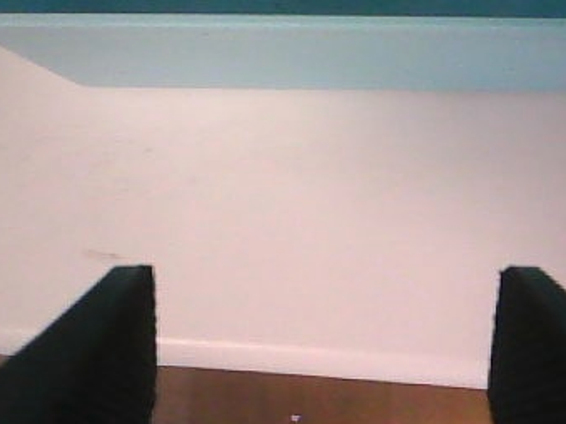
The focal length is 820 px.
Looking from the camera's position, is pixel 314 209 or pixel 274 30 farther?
pixel 314 209

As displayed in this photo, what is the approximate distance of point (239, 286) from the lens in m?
0.32

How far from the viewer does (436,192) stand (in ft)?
1.05

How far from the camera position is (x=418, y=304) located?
12.45 inches

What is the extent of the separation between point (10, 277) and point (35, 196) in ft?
0.10

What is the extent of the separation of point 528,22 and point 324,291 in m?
0.14

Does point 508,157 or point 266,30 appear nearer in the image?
point 266,30

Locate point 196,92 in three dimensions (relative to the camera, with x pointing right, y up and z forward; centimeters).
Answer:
(-3.5, 4.8, 32.8)

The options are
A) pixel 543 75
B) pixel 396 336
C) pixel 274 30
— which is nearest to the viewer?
pixel 274 30

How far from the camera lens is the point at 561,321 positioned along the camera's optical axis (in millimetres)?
96

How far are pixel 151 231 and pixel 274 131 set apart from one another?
0.06 metres

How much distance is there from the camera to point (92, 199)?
32.6cm

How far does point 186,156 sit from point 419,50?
0.377 feet

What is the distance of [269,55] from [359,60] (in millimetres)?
30

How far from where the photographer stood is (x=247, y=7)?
12.77 inches

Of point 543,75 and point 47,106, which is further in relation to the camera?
point 47,106

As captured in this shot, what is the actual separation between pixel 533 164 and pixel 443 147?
0.04 m

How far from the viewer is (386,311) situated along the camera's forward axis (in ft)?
1.04

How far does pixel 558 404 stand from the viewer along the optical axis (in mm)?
86

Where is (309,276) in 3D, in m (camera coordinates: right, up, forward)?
(0.010, -0.024, 0.319)

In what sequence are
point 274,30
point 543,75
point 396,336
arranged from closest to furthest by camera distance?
point 274,30 < point 543,75 < point 396,336

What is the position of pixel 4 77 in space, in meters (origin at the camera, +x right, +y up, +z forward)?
(-0.111, 0.054, 0.333)

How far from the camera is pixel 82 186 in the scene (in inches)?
12.87
